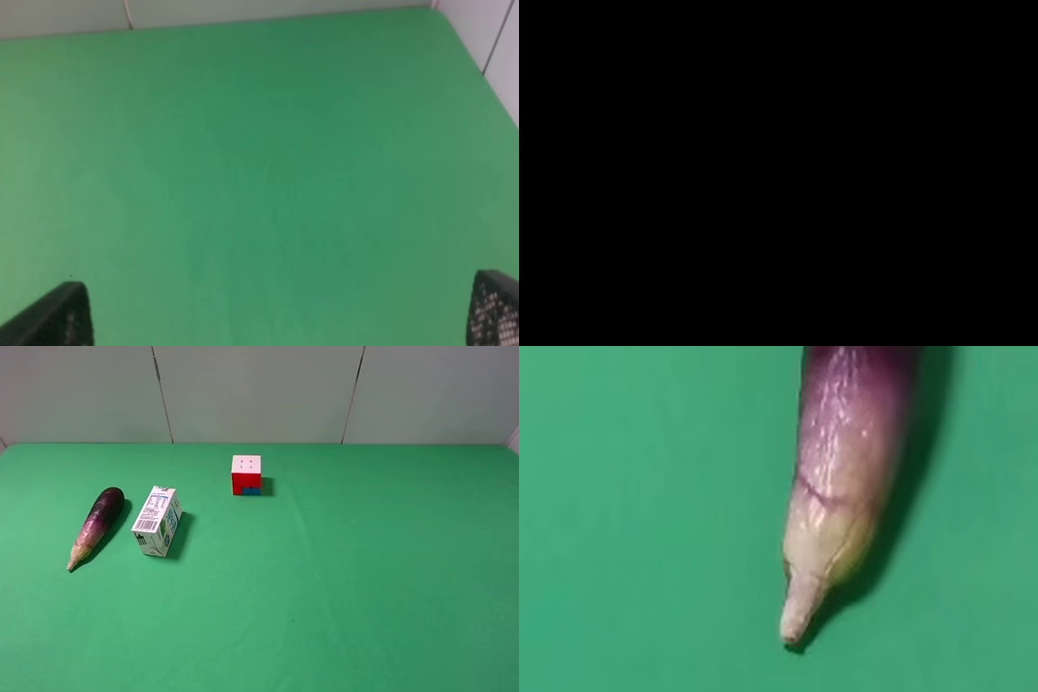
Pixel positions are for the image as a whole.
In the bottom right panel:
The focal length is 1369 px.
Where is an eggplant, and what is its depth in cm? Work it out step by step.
Position in the image: (860, 381)
Edge pixels: (799, 409), (907, 419)
Size in the image = sqrt((907 - 799)^2 + (419 - 409)^2) = 108 px
True size: about 3.2 cm
Depth = focal length * true size / size in the image = 1369 * 3.2 / 108 = 40.6 cm
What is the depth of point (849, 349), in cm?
41.6
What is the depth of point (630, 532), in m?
0.42
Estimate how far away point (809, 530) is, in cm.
39.9
